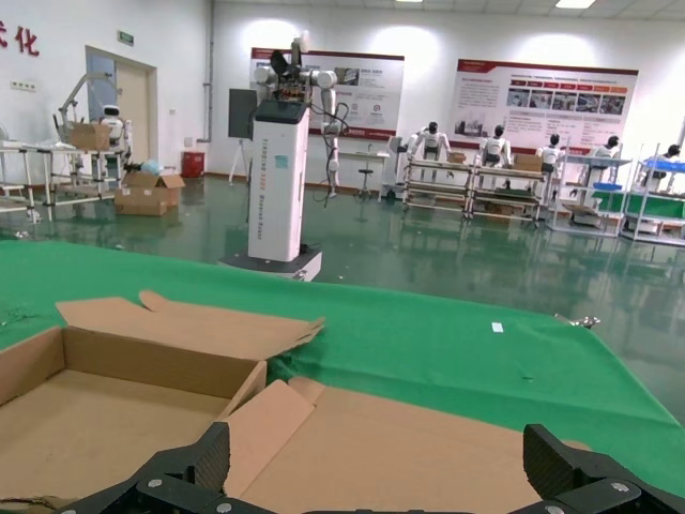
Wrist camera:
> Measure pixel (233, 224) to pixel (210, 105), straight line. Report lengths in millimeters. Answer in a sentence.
distance from pixel (233, 224) to pixel (210, 105) is roughly 3354 millimeters
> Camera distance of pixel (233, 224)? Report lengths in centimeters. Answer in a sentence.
Pixel (233, 224) has a depth from the camera of 469.8 centimeters.
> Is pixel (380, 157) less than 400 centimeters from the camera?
no
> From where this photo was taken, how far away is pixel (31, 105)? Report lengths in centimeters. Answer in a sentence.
From the viewpoint of this photo, pixel (31, 105) is 474.2 centimeters away.
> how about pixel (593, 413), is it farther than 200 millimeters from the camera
yes
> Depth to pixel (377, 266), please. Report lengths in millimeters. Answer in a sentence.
Pixel (377, 266) lies at roughly 3623 millimeters from the camera.
